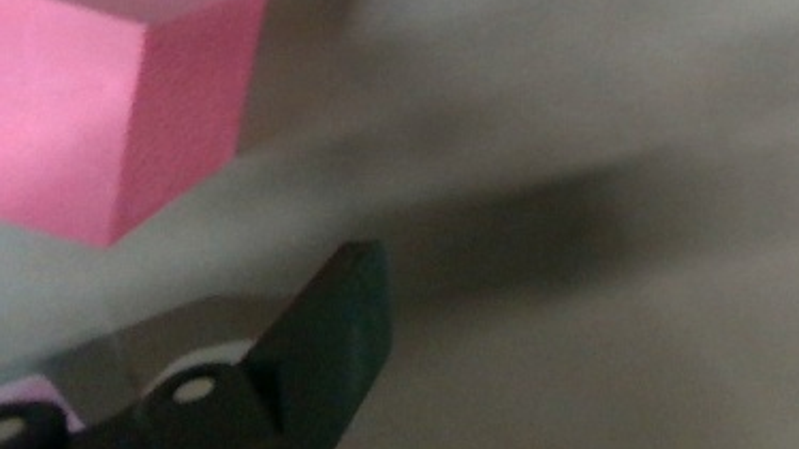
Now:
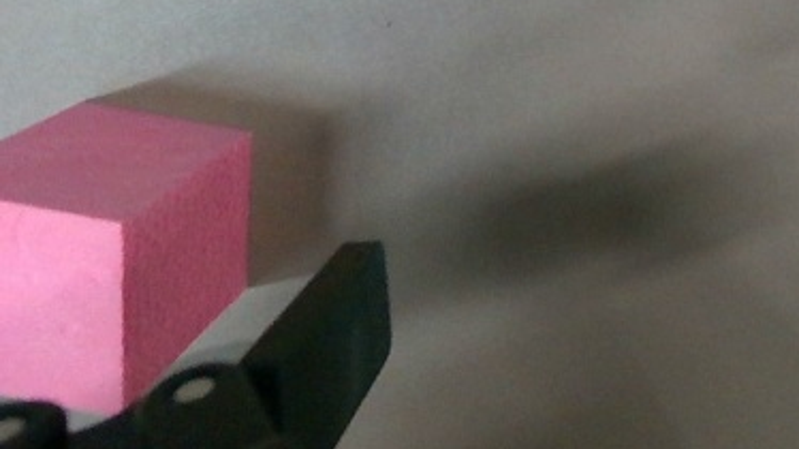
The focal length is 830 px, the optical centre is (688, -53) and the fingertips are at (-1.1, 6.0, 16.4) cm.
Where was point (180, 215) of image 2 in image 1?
[193, 46]
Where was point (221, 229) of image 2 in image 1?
[224, 81]
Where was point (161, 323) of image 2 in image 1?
[157, 159]
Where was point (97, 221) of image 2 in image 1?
[117, 20]
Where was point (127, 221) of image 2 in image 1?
[149, 26]
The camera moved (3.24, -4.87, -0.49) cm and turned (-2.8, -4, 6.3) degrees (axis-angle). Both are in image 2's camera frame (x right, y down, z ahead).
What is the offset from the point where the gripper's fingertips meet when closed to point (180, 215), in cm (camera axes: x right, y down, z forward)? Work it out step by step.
Match in image 1: (193, 46)
Lens distortion: small
With the camera's turn undone = (193, 46) rotated by (2.8, 4, -6.3) degrees = (282, 50)
Disparity in y = 50 - 215 = -165 px
Pixels from centre = 50 - (-53) = 103 px
Depth = (focal length * move down - pixels from centre * move ahead) / disparity = (830 * (-4.87) - 103 * (-0.49)) / (-165) = (-4042.1 - (-50.47)) / (-165) = -3991.63 / (-165) = 24.2 cm
Right of the camera ~ -15.0 cm
Down from the camera ~ 7.9 cm
Offset = (right, down, depth) - fingertips = (-15.0, 7.9, 24.2) - (-1.1, 6.0, 16.4) = (-13.9, 1.9, 7.8) cm
Would the fingertips close on that exact spot? no
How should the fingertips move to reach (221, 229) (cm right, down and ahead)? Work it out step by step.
Match in image 1: (224, 81)
Lens distortion: small
With the camera's turn undone = (224, 81) rotated by (2.8, 4, -6.3) degrees = (315, 81)
Disparity in y = 81 - 229 = -148 px
Pixels from centre = 81 - (-53) = 134 px
Depth = (focal length * move down - pixels from centre * move ahead) / disparity = (830 * (-4.87) - 134 * (-0.49)) / (-148) = (-4042.1 - (-65.66)) / (-148) = -3976.44 / (-148) = 26.9 cm
Right of the camera ~ -15.4 cm
Down from the camera ~ 9.2 cm
Offset = (right, down, depth) - fingertips = (-15.4, 9.2, 26.9) - (-1.1, 6.0, 16.4) = (-14.3, 3.2, 10.5) cm
Would the fingertips close on that exact spot? no
